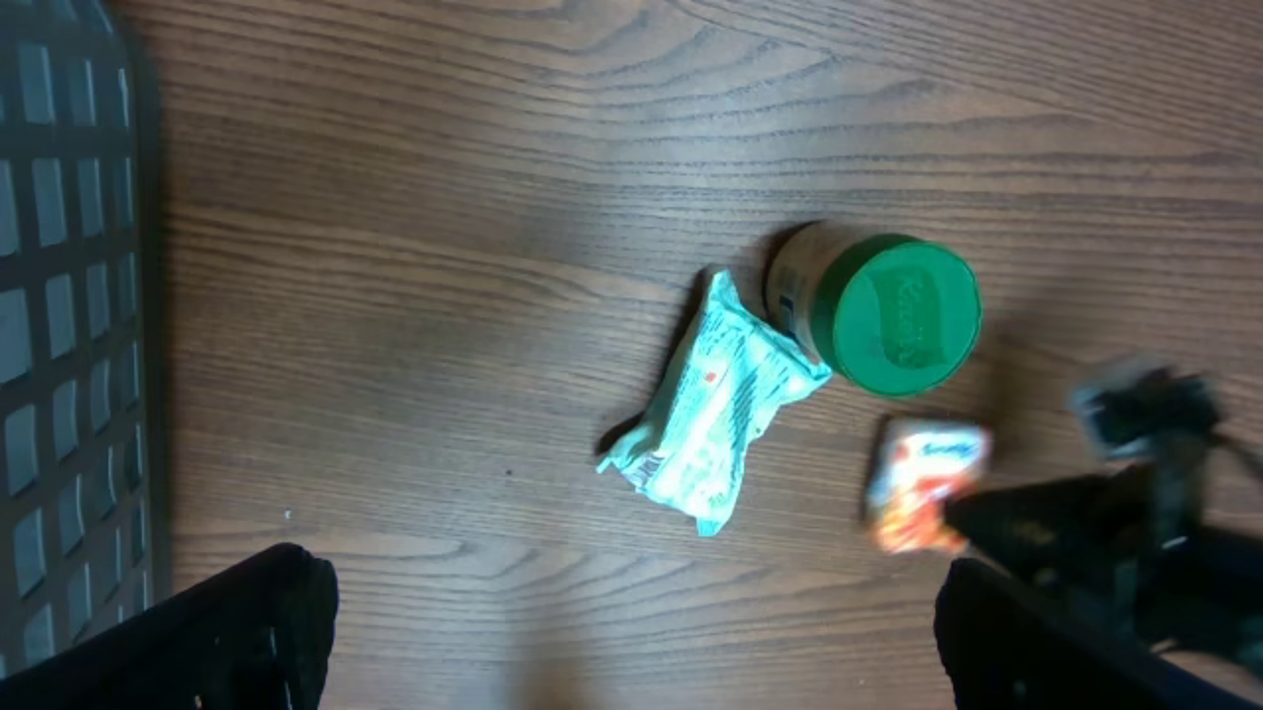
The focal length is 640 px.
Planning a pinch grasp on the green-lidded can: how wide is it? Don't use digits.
fifty-nine millimetres
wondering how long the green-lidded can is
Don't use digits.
ninety-five millimetres
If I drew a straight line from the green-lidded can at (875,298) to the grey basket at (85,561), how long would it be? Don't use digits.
three hundred fourteen millimetres
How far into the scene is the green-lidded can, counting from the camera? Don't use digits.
two hundred fifty-four millimetres
